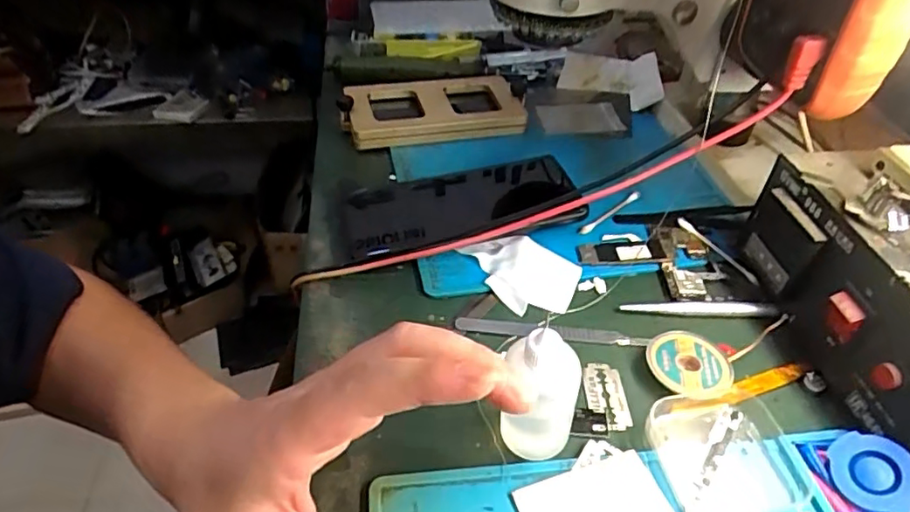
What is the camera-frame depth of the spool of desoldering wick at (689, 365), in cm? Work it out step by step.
Edge pixels: (647, 344), (732, 387)
True size across the line of sight ≈ 5.3 cm
Size in pixels = √((732 − 647)² + (387 − 344)²) = 95 px
Focal length ≈ 580 px
Distance from the camera = focal length × true size ÷ size in pixels = 580 × 5.3 ÷ 95 = 32.4 cm
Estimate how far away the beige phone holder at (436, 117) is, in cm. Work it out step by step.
Edge pixels: (347, 121), (523, 104)
True size across the line of sight ≈ 15.9 cm
Size in pixels = √((523 − 347)² + (121 − 104)²) = 177 px
Distance from the camera = focal length × true size ÷ size in pixels = 580 × 15.9 ÷ 177 = 52.1 cm
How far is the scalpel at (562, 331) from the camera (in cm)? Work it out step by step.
Edge pixels: (454, 323), (649, 341)
True size across the line of sight ≈ 11.9 cm
Size in pixels = √((649 − 454)² + (341 − 323)²) = 196 px
Distance from the camera = focal length × true size ÷ size in pixels = 580 × 11.9 ÷ 196 = 35.2 cm
